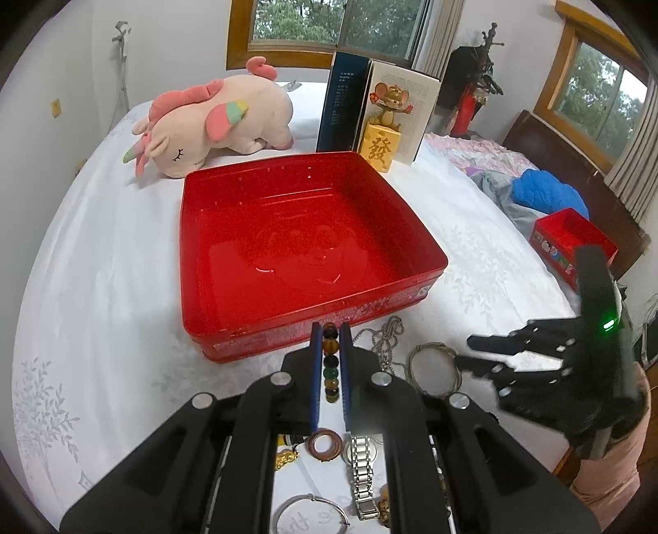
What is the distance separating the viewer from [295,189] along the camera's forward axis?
367 millimetres

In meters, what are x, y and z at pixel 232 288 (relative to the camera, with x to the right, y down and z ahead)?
(-0.107, 0.020, 0.261)

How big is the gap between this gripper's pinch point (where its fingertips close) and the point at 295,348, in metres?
0.12

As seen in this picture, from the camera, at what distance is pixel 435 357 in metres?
0.24

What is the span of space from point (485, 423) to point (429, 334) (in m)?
0.22

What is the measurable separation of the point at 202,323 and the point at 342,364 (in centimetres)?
17.7

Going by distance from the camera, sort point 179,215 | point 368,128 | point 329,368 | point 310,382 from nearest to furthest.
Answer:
1. point 310,382
2. point 329,368
3. point 179,215
4. point 368,128

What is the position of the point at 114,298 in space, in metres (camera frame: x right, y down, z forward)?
(-0.263, 0.034, 0.223)

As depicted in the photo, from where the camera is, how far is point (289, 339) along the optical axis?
8.55 inches

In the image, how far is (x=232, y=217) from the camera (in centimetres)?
32.7

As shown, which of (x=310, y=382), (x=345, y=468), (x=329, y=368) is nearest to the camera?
(x=310, y=382)

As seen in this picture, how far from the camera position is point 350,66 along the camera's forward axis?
0.31m

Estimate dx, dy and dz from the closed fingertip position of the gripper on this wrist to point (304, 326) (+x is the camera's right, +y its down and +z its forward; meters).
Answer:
(-0.021, 0.011, 0.074)

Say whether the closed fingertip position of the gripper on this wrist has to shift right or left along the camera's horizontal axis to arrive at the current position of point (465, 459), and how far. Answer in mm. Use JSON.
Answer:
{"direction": "right", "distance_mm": 35}

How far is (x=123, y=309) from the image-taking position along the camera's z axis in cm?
21.9

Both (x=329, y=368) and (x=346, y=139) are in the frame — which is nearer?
(x=329, y=368)

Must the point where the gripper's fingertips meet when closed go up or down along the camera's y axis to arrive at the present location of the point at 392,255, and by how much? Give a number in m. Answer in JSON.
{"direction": "up", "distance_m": 0.054}

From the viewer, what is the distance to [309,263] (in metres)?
0.30

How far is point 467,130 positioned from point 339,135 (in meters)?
2.47

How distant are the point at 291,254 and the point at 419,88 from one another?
39.7 centimetres

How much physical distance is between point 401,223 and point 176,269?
0.915ft

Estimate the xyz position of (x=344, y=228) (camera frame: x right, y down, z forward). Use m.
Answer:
(0.019, -0.058, 0.342)

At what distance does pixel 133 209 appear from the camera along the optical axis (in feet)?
1.02

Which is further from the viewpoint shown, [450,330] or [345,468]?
[450,330]

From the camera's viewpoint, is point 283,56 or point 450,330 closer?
point 450,330

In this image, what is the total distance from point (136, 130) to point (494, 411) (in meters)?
0.65

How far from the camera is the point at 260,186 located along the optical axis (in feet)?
1.11
